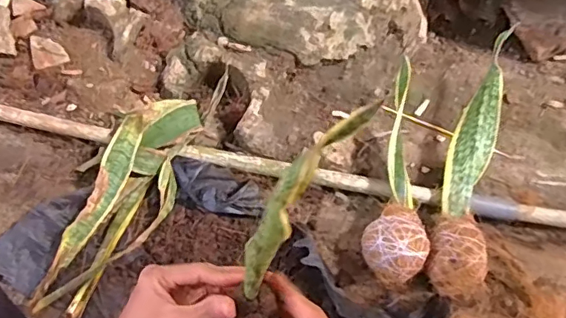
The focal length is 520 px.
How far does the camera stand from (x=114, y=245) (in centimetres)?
65.7

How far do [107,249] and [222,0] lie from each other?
14.86 inches

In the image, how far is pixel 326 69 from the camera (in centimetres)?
75.2

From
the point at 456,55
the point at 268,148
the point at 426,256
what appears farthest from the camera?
the point at 456,55

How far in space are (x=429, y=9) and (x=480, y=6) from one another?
7.8 centimetres

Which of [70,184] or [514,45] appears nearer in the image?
[70,184]

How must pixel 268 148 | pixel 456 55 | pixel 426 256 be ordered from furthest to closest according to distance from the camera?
pixel 456 55
pixel 268 148
pixel 426 256

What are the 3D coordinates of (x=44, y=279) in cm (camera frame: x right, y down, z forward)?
(-30.0, 15.2, 61.2)

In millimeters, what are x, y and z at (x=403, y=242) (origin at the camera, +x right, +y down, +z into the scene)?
(142, 102, 652)

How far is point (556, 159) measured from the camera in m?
0.838

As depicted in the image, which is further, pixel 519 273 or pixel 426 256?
pixel 519 273

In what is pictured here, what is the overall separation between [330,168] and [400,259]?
0.163 meters

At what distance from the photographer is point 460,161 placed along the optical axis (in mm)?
734

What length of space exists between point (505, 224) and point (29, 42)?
2.432 ft

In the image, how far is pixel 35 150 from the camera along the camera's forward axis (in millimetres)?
706

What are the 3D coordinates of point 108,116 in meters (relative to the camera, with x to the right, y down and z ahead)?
(-0.245, -0.060, 0.701)

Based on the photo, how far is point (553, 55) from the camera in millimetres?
892

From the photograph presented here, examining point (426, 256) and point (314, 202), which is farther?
point (314, 202)

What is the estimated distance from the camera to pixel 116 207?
0.663 m

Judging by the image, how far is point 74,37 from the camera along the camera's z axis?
29.34 inches

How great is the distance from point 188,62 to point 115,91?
11.1cm

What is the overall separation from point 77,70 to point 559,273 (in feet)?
2.384
